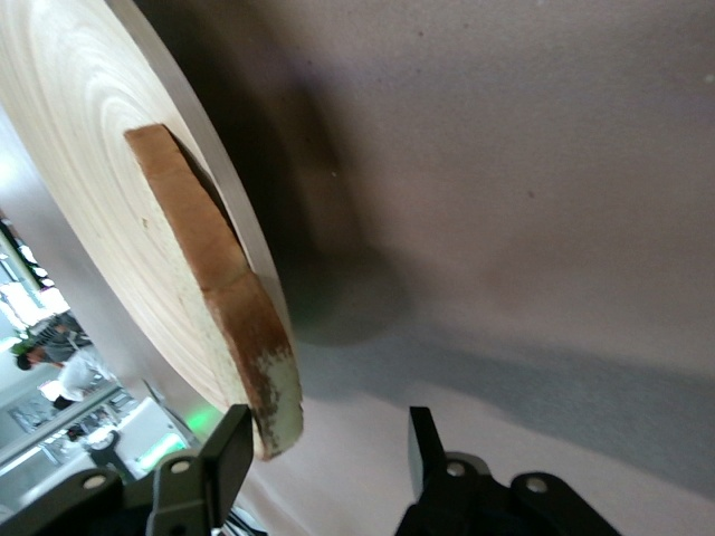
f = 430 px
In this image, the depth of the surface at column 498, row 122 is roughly 112mm.
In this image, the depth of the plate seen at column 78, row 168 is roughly 315mm.
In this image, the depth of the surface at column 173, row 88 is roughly 128mm.
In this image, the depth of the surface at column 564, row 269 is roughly 120mm.
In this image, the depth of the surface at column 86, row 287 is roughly 802mm.
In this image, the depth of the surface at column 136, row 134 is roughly 192mm.
